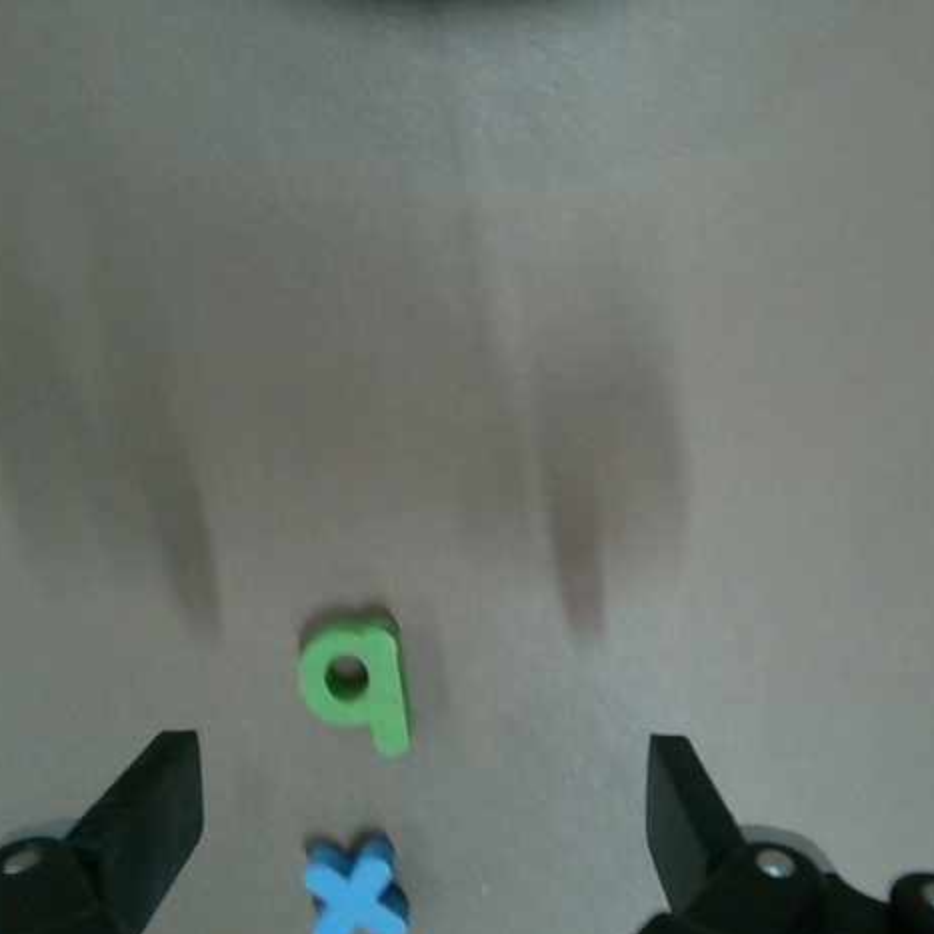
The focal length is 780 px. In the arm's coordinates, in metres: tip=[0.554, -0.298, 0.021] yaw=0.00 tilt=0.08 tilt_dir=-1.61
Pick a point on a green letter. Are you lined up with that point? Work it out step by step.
Green letter: pixel (359, 687)
Going straight down, the gripper lands at: (431, 719)
Error right in the picture ~ -0.017 m
Error up in the picture ~ 0.010 m
Picture right, in the arm's axes = (cos(yaw), sin(yaw)) = (cos(0.00), sin(0.00)) = (1.000, 0.000)
Picture up, in the arm's axes = (-sin(yaw), cos(yaw)) = (0.000, 1.000)
Move = error right * picture right + error up * picture up = -0.017 * (1.000, 0.000) + 0.010 * (0.000, 1.000) = (-0.017, 0.010) m
Goal = tip + move = (0.554, -0.298) + (-0.017, 0.010) = (0.537, -0.288) m
Length of the move = sqrt((-0.017)**2 + 0.010**2) = 0.01972 m
Lined up (within 0.02 m)? 0.01972 < 0.02, so yes
